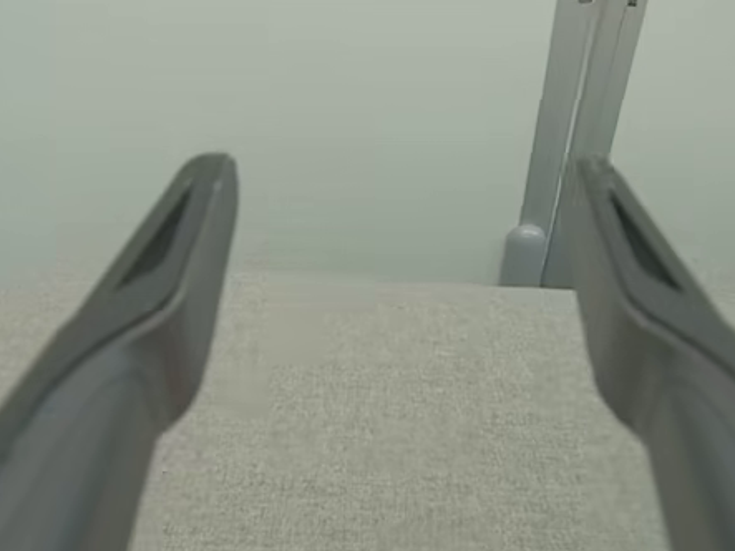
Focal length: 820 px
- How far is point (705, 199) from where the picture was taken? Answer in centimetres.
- about 77.9 cm
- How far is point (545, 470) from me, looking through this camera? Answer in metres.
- about 0.375 m
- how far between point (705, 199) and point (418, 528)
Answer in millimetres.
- about 559 mm
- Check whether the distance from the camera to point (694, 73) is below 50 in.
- yep
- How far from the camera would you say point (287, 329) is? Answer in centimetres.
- about 45.0 cm
